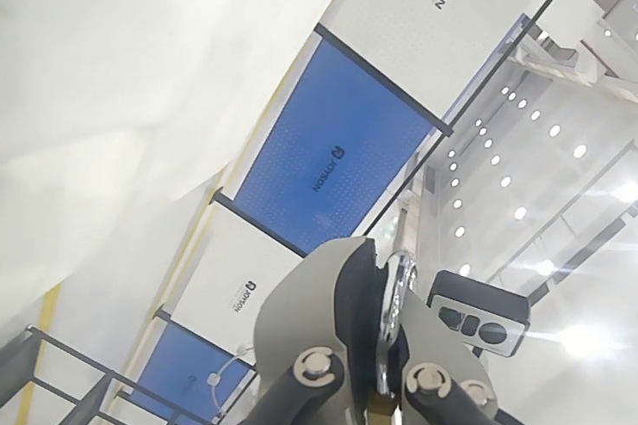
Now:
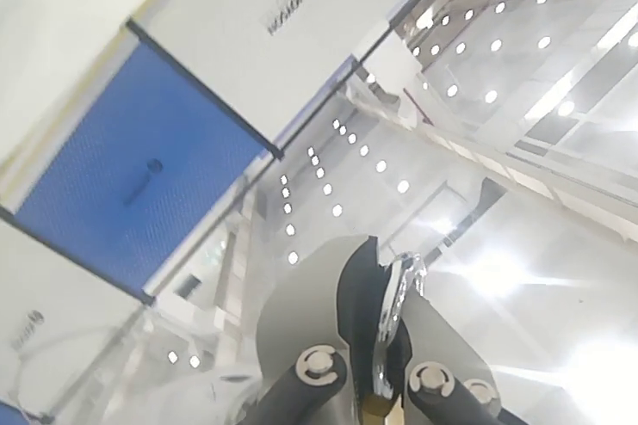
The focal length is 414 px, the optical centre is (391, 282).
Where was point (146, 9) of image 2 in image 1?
[330, 10]
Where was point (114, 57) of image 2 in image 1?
[304, 58]
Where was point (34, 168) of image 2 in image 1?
[245, 162]
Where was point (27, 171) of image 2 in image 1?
[240, 166]
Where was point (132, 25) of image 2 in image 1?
[318, 27]
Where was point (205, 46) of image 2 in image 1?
[377, 32]
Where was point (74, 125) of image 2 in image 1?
[273, 122]
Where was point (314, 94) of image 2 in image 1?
[484, 62]
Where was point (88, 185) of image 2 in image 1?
[285, 174]
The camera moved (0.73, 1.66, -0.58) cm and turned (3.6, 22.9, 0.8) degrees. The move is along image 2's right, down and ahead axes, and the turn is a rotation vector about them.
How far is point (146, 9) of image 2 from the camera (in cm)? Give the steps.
Match in image 1: (330, 10)
Lens distortion: too large to triangulate
Depth ≈ 232.3 cm
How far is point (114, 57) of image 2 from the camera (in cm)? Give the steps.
Match in image 1: (304, 58)
Lens distortion: too large to triangulate
Depth ≈ 241.4 cm
